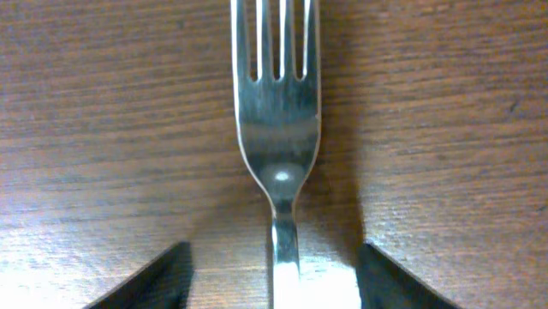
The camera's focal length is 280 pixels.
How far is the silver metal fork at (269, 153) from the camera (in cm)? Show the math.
Actual size ≈ 2.3 cm
Edge pixels: (242, 154), (316, 153)
Size in pixels = sqrt((316 - 242)^2 + (154 - 153)^2) = 74 px
Depth = focal length * actual size / size in pixels = 280 * 2.3 / 74 = 8.7 cm
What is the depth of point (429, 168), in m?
0.09
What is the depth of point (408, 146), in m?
0.09
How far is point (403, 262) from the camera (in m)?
0.10
